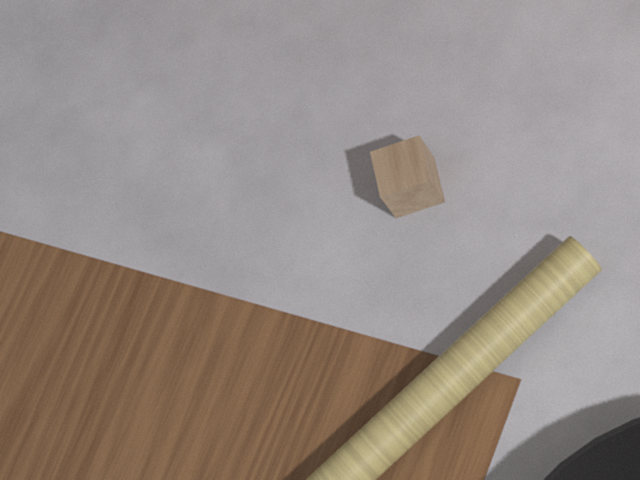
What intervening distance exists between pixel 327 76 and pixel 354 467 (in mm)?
254

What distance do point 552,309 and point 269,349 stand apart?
0.17m

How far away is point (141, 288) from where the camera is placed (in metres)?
1.06

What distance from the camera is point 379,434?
0.94 meters

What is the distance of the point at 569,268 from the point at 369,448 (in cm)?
14.1

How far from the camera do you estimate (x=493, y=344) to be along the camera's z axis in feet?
3.08

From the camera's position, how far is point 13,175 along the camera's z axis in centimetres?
112.3

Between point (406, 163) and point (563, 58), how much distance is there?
112mm

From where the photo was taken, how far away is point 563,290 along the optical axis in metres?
0.94

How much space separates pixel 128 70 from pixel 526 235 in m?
0.29

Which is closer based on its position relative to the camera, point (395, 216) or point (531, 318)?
point (531, 318)

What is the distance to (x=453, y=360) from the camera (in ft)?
3.09

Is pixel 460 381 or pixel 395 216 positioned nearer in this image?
pixel 460 381

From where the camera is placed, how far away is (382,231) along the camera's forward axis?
3.337 feet

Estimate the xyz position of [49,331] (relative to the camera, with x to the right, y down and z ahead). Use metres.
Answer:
(-0.160, 0.054, 1.066)

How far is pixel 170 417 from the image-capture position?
1.02m

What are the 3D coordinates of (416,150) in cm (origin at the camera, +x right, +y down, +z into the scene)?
(5.3, -4.9, 99.6)

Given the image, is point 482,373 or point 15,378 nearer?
point 482,373

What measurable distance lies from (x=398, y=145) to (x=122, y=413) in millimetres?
219

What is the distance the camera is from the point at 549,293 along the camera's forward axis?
3.086ft

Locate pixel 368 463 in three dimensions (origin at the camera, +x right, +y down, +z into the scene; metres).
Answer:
(0.025, 0.117, 0.939)
